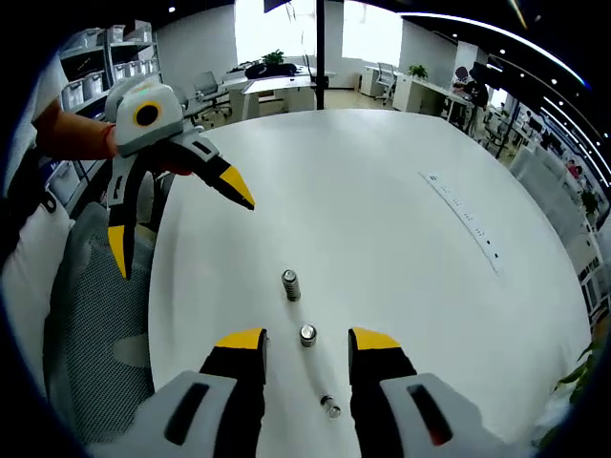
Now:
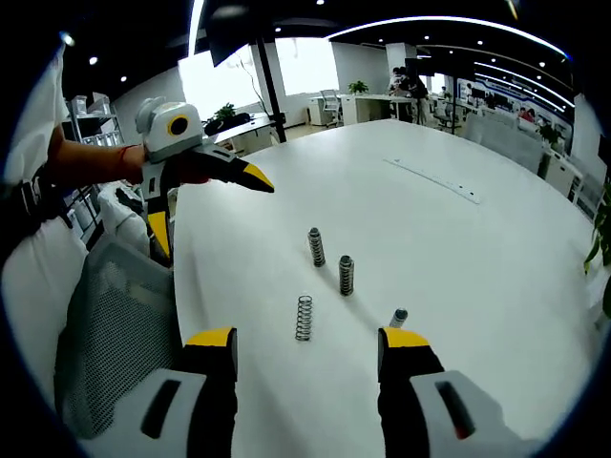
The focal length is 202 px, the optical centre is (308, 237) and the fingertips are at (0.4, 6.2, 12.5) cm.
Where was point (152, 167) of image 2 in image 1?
[122, 161]
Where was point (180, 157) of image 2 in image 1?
[155, 148]
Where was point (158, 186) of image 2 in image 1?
[123, 189]
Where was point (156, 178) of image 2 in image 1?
[123, 177]
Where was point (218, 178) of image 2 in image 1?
[198, 175]
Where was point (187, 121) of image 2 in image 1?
[158, 109]
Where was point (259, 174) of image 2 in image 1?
[238, 184]
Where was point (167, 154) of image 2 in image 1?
[137, 146]
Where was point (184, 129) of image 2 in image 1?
[154, 118]
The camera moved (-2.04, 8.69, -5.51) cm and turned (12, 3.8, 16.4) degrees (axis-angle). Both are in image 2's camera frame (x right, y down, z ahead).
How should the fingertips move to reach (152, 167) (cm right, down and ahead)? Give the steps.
In image 1: (122, 161)
Lens distortion: too large to triangulate
Depth: about 17.8 cm
Right of the camera: about -18.8 cm
Down from the camera: about -8.4 cm
Offset = (right, down, depth) - fingertips = (-18.8, -8.4, 17.8) - (0.4, 6.2, 12.5) = (-19.2, -14.6, 5.3) cm
Would the fingertips close on that exact spot? no
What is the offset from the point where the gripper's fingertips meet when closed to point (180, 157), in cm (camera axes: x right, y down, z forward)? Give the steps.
In image 1: (155, 148)
Lens distortion: too large to triangulate
Depth: about 20.8 cm
Right of the camera: about -16.5 cm
Down from the camera: about -10.2 cm
Offset = (right, down, depth) - fingertips = (-16.5, -10.2, 20.8) - (0.4, 6.2, 12.5) = (-16.9, -16.4, 8.3) cm
Would the fingertips close on that exact spot? no
